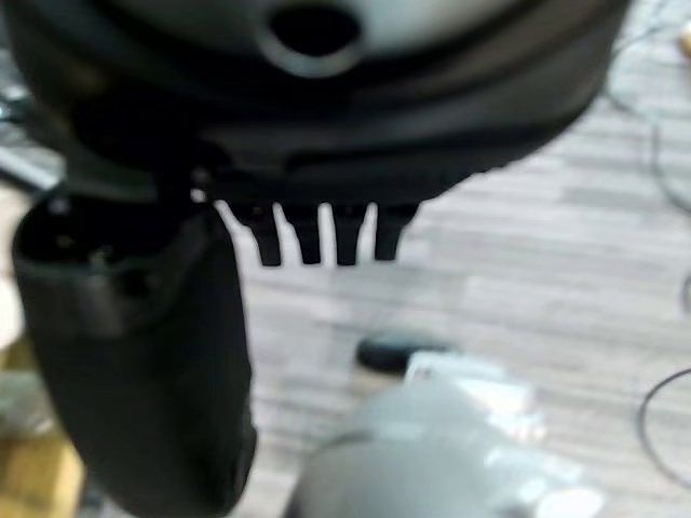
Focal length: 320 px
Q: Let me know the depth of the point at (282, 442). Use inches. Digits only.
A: 24.2
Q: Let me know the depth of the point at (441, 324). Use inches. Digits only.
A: 24.2
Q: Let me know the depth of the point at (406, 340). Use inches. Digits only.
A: 24.3
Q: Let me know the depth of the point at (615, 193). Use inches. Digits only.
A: 24.4
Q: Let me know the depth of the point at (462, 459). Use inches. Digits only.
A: 6.4
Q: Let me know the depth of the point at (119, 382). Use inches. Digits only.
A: 2.0
